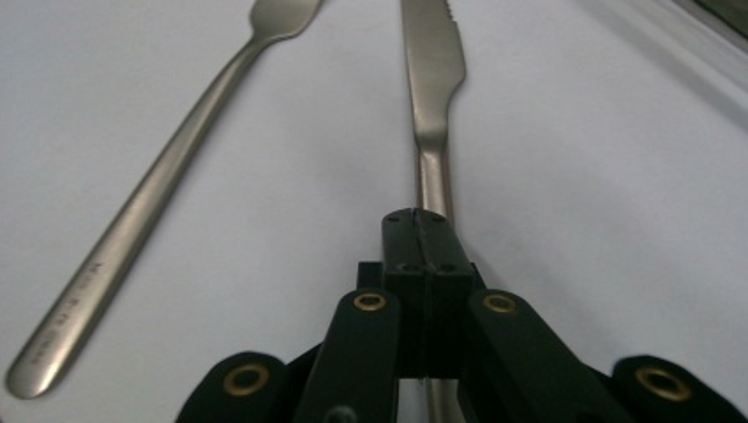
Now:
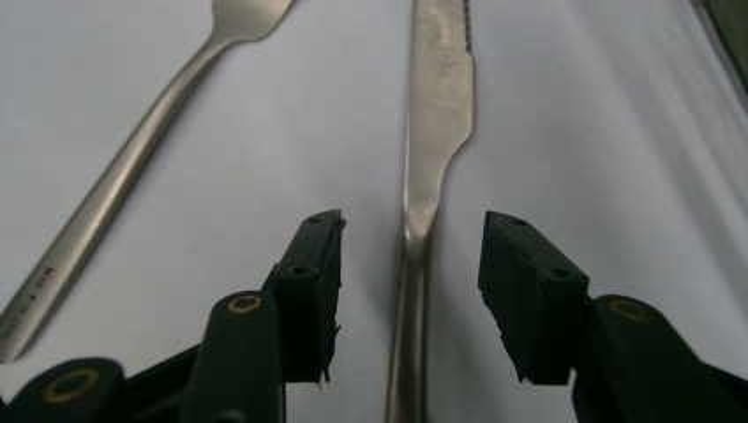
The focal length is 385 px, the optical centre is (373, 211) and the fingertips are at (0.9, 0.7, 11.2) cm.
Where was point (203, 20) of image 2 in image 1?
[243, 33]
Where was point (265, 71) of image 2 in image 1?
[304, 56]
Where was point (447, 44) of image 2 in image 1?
[432, 15]
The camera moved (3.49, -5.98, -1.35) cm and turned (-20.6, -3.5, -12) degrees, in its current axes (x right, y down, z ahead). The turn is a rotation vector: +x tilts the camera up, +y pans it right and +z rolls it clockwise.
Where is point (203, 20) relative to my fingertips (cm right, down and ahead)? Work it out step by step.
In image 1: (243, 33)
Lens distortion: small
With the camera's turn undone = (243, 33) rotated by (20.6, 3.5, 12) degrees = (302, -204)
Disparity in y = -204 - 20 = -224 px
Pixels from centre = -204 - 211 = -415 px
Depth = (focal length * move down - pixels from centre * move ahead) / disparity = (385 * (-5.98) - (-415) * (-1.35)) / (-224) = (-2302.3 - 560.25) / (-224) = -2862.55 / (-224) = 12.8 cm
Right of the camera = (x - centre x) * depth / focal length = (203 - 373) * 12.8 / 385 = -5.7 cm
Down from the camera = (y - centre y) * depth / focal length = (20 - 211) * 12.8 / 385 = -6.4 cm
From the fingertips = (right, down, depth) - fingertips = (-5.7, -6.4, 12.8) - (0.9, 0.7, 11.2) = (-6.6, -7.1, 1.6) cm
Would the fingertips close on that exact spot? no
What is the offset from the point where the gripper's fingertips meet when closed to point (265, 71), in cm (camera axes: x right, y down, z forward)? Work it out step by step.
In image 1: (304, 56)
Lens distortion: small
With the camera's turn undone = (304, 56) rotated by (20.6, 3.5, 12) degrees = (372, -152)
Disparity in y = -152 - 71 = -223 px
Pixels from centre = -152 - 211 = -363 px
Depth = (focal length * move down - pixels from centre * move ahead) / disparity = (385 * (-5.98) - (-363) * (-1.35)) / (-223) = (-2302.3 - 490.05) / (-223) = -2792.35 / (-223) = 12.5 cm
Right of the camera = (x - centre x) * depth / focal length = (265 - 373) * 12.5 / 385 = -3.5 cm
Down from the camera = (y - centre y) * depth / focal length = (71 - 211) * 12.5 / 385 = -4.5 cm
From the fingertips = (right, down, depth) - fingertips = (-3.5, -4.5, 12.5) - (0.9, 0.7, 11.2) = (-4.4, -5.2, 1.3) cm
Would the fingertips close on that exact spot? no
